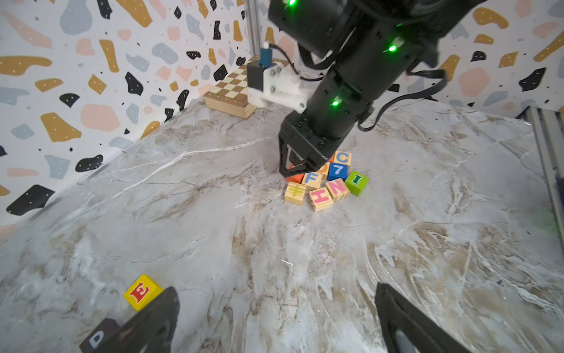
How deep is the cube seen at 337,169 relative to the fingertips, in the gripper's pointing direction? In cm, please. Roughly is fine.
25 cm
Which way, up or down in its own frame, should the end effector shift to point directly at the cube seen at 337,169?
down
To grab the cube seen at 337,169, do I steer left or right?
right
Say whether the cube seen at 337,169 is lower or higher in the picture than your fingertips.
higher
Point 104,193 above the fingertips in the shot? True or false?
true
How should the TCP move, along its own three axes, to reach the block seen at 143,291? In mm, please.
161 mm left, 126 mm down and 95 mm forward
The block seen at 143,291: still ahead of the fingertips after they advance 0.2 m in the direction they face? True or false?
false
